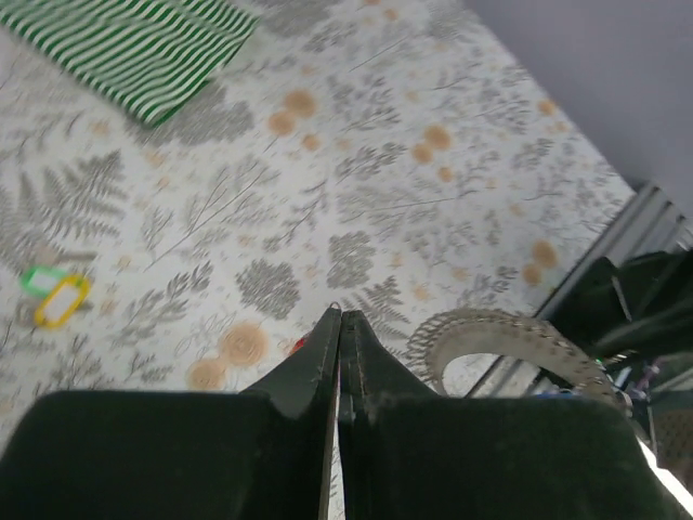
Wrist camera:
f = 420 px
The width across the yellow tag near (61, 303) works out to 2 centimeters.
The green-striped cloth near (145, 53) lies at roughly 44 centimeters from the camera.
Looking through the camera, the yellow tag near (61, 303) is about 34 centimeters away.
